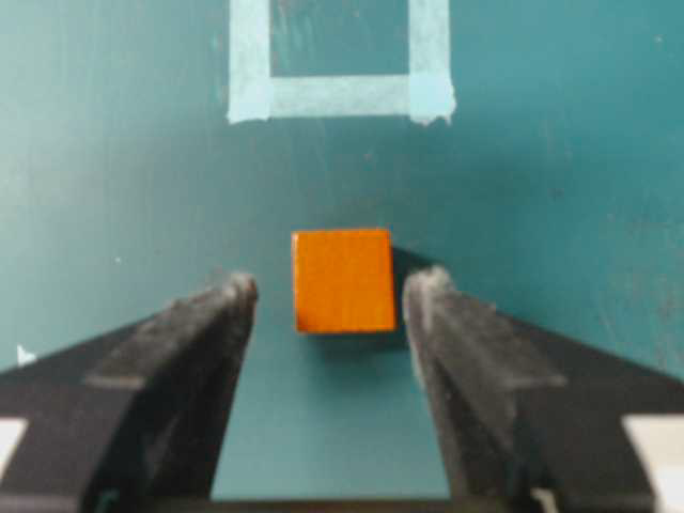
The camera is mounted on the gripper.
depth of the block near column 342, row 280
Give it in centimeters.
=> Around 17.1 cm
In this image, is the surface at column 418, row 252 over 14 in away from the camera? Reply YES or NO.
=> NO
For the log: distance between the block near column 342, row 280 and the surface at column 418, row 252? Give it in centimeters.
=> Around 3.3 cm
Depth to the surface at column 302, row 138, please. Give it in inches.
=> Around 7.8 in
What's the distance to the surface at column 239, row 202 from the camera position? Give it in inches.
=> Around 7.7 in
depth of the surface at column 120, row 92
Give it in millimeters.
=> Around 200 mm
